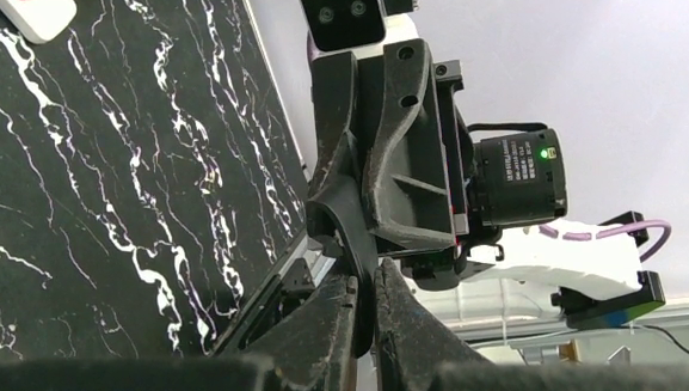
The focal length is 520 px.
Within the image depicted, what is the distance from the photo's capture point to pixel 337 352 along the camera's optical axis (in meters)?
0.079

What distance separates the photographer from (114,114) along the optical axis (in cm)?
46.4

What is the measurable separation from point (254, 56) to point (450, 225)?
0.574 metres

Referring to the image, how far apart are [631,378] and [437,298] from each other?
0.542m

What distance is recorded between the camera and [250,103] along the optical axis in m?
0.700

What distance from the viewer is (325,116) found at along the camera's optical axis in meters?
0.234

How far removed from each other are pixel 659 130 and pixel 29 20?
75.8 centimetres

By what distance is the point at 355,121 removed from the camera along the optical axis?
0.765ft

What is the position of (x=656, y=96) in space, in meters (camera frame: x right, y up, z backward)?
(0.438, 0.139, -0.697)

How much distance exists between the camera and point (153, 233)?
18.90 inches

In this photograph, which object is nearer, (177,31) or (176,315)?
(176,315)

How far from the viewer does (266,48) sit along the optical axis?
2.692 ft

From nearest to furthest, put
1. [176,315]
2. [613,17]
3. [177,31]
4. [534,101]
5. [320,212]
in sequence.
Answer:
[320,212]
[176,315]
[177,31]
[613,17]
[534,101]

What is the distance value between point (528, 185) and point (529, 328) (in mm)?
624

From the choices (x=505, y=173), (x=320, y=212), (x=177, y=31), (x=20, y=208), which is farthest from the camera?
(x=177, y=31)

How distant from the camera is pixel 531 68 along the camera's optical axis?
0.730 metres

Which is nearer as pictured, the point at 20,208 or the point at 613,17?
the point at 20,208

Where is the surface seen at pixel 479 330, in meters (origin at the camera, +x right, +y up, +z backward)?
(0.234, -0.233, -0.880)

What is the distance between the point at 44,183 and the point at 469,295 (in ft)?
1.328

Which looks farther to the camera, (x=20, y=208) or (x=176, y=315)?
(x=176, y=315)

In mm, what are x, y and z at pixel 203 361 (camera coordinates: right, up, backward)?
(-9, -11, -35)

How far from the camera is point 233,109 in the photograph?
0.657 m

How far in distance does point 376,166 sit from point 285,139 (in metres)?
0.612
